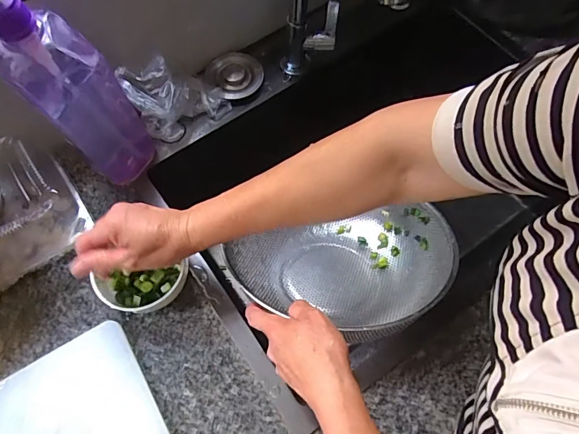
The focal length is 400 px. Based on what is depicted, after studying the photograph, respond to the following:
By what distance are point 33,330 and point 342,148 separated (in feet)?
1.346

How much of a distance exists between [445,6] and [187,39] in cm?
42.1

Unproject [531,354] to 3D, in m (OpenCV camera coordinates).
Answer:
(0.147, 0.084, 0.255)

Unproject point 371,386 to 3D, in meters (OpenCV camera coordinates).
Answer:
(0.089, 0.186, 0.447)

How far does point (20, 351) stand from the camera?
0.444 m

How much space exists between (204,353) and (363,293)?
215mm

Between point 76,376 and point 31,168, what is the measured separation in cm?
23.7

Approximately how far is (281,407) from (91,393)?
0.209 metres

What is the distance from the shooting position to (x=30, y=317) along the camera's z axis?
0.460 meters

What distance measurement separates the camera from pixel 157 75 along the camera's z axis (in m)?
0.474

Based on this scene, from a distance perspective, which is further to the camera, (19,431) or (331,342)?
(19,431)

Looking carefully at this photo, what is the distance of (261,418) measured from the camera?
431 mm

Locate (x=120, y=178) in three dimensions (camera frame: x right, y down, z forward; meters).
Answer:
(-0.220, -0.050, 0.510)

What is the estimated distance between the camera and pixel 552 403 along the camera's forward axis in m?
0.228

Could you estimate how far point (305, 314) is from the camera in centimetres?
36.5

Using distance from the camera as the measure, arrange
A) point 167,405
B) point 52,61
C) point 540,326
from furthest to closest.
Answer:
point 167,405, point 52,61, point 540,326

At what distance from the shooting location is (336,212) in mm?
354

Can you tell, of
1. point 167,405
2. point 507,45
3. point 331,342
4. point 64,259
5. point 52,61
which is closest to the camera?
point 331,342

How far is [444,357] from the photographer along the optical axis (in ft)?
1.517

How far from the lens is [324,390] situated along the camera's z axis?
0.315m

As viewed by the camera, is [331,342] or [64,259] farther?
[64,259]

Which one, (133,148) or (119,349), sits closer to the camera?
(119,349)

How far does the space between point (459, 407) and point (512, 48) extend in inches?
21.21
